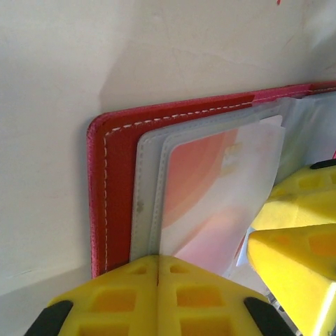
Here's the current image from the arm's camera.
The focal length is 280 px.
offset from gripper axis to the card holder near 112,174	0.4 in left and 1.7 in up
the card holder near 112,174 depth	2.6 in
